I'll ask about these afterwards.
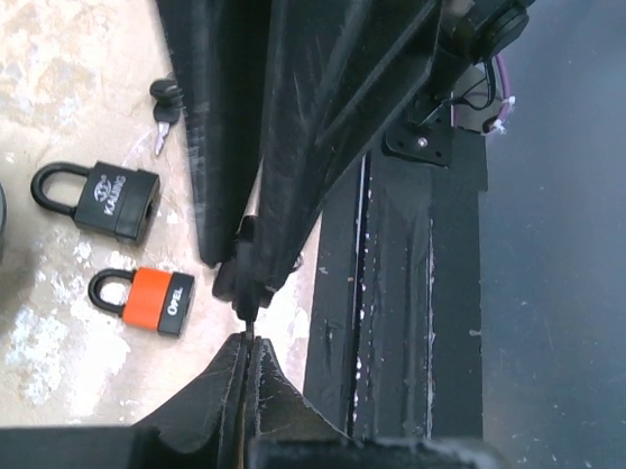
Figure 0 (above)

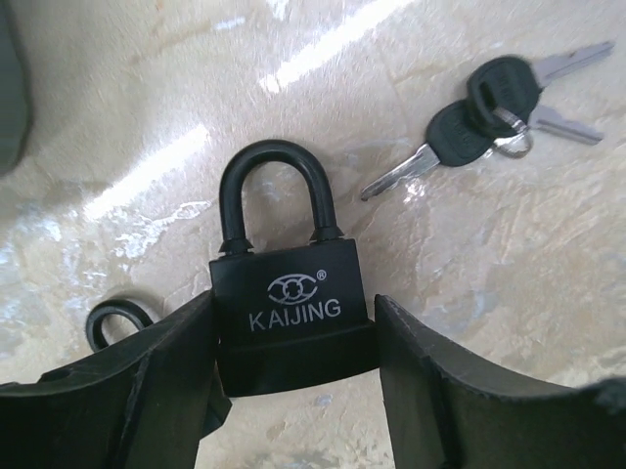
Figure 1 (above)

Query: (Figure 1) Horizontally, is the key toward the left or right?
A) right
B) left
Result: A
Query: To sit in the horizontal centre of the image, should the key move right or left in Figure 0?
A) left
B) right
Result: B
